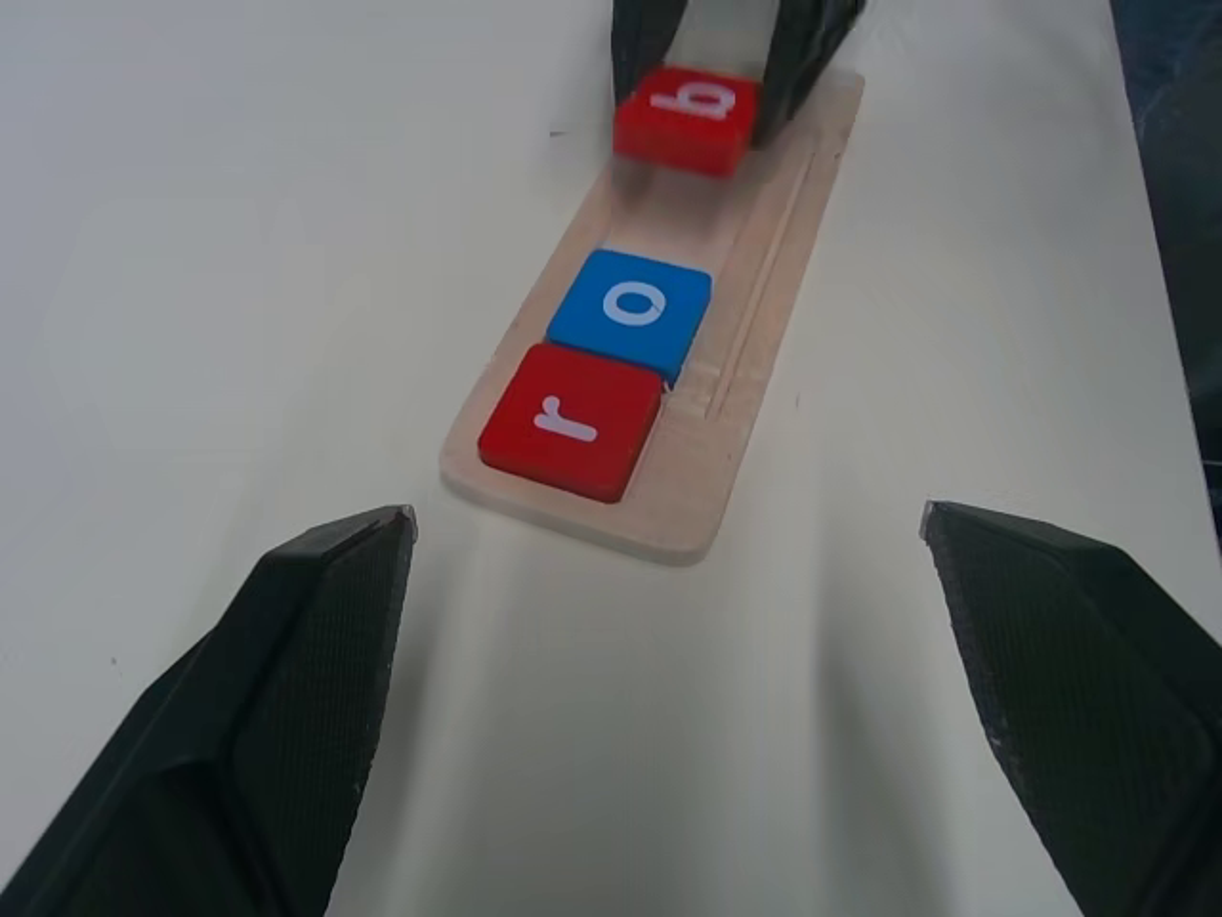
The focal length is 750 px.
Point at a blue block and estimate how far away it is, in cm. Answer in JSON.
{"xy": [634, 310], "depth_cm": 15.1}
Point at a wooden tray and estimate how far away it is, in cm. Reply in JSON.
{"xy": [745, 230], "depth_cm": 16.9}
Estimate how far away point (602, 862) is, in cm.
10.8
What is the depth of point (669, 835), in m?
0.11
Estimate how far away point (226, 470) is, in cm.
14.8
